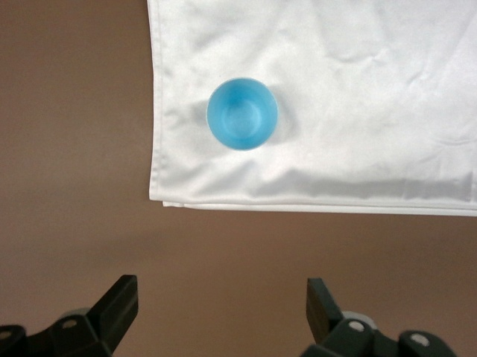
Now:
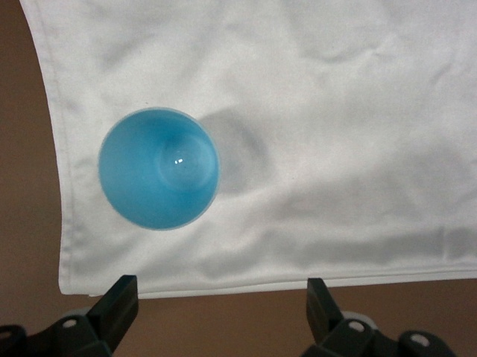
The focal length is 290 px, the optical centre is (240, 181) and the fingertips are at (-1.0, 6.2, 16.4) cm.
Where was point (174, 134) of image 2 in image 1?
[237, 99]
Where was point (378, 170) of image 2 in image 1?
[367, 137]
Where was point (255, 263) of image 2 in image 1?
[282, 190]
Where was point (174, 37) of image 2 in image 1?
[243, 34]
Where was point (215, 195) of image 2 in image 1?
[261, 143]
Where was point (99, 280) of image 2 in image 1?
[177, 191]
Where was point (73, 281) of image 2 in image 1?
[159, 191]
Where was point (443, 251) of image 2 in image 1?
[403, 193]
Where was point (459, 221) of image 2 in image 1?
[415, 176]
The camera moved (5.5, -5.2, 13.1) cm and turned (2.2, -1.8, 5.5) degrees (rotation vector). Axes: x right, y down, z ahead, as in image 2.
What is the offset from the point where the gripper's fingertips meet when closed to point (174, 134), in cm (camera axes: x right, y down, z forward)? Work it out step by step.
Match in image 1: (237, 99)
Lens distortion: small
With the camera's turn undone = (237, 99) rotated by (-2.2, 1.8, -5.5) degrees = (239, 111)
Parallax in x = 239 − 174 = 65 px
Pixels from centre = 239 − 240 = -1 px
Depth = (focal length × move right − pixels from centre × move ahead) ÷ parallax = (290 × 5.5 − (-1) × 13.1) ÷ 65 = (1595 − (-13.1)) ÷ 65 = 1608.1 ÷ 65 = 24.7 cm
Right of the camera = (x − centre x) × depth ÷ focal length = (174 − 240) × 24.7 ÷ 290 = -5.6 cm
Down from the camera = (y − centre y) × depth ÷ focal length = (134 − 181) × 24.7 ÷ 290 = -4.0 cm
From the fingertips = (right, down, depth) − fingertips = (-5.6, -4.0, 24.7) − (-1.0, 6.2, 16.4) = (-4.6, -10.2, 8.3) cm
Would the fingertips close on that exact spot? no
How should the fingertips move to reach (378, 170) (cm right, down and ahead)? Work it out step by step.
Match in image 1: (367, 137)
Lens distortion: small
With the camera's turn undone = (367, 137) rotated by (-2.2, 1.8, -5.5) degrees = (373, 135)
Parallax in y = 135 − 170 = -35 px
Pixels from centre = 135 − 181 = -46 px
Depth = (focal length × move down − pixels from centre × move ahead) ÷ parallax = (290 × (-5.2) − (-46) × 13.1) ÷ (-35) = (-1508 − (-602.6)) ÷ (-35) = -905.4 ÷ (-35) = 25.9 cm
Right of the camera = (x − centre x) × depth ÷ focal length = (378 − 240) × 25.9 ÷ 290 = 12.3 cm
Down from the camera = (y − centre y) × depth ÷ focal length = (170 − 181) × 25.9 ÷ 290 = -1.0 cm
From the fingertips = (right, down, depth) − fingertips = (12.3, -1.0, 25.9) − (-1.0, 6.2, 16.4) = (13.3, -7.2, 9.5) cm
Would the fingertips close on that exact spot? no
